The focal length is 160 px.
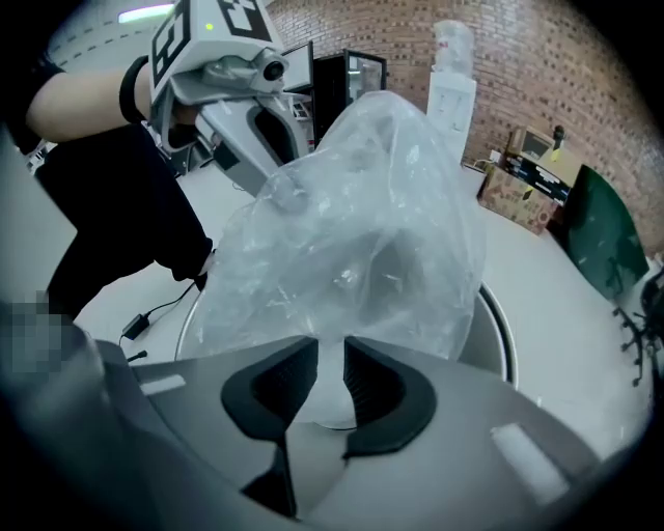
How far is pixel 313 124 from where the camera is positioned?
4.201ft

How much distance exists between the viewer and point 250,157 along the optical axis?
0.269 feet

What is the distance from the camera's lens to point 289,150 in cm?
12.0

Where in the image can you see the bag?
[363, 227]
